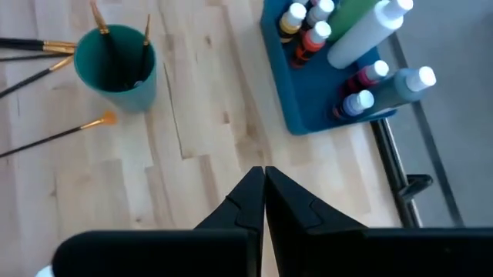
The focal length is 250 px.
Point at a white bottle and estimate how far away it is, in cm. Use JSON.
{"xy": [379, 23], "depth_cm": 36.4}
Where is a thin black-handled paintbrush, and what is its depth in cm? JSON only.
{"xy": [108, 119], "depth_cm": 38.0}
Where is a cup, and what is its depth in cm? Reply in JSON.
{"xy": [103, 74], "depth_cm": 32.8}
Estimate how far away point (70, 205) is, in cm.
34.7
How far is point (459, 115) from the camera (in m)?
1.658
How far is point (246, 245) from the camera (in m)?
0.036
